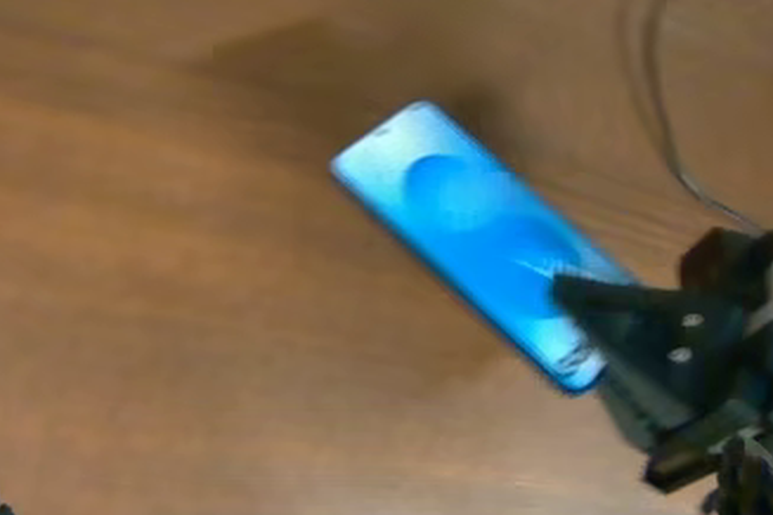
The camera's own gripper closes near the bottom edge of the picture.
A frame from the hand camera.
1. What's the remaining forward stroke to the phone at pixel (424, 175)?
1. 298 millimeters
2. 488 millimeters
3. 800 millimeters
1. 298 millimeters
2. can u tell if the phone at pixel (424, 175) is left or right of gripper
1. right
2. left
1. right
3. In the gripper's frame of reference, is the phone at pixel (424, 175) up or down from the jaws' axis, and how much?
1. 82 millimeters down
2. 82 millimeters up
1. 82 millimeters down
